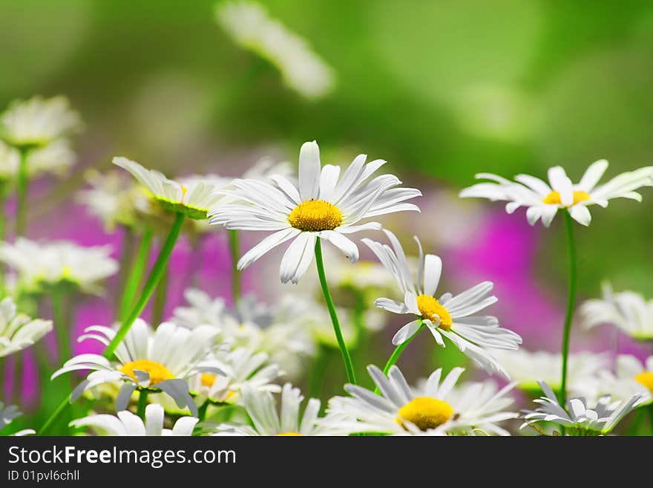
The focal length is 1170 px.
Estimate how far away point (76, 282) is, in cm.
45.1
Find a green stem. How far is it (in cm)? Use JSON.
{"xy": [569, 304], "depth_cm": 36.1}
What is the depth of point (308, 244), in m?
0.324
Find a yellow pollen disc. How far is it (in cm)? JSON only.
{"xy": [424, 412], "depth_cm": 31.4}
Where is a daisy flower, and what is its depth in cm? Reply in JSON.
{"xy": [312, 209], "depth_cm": 33.8}
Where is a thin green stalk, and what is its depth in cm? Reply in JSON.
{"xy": [138, 305], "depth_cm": 34.4}
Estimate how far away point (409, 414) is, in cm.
31.2
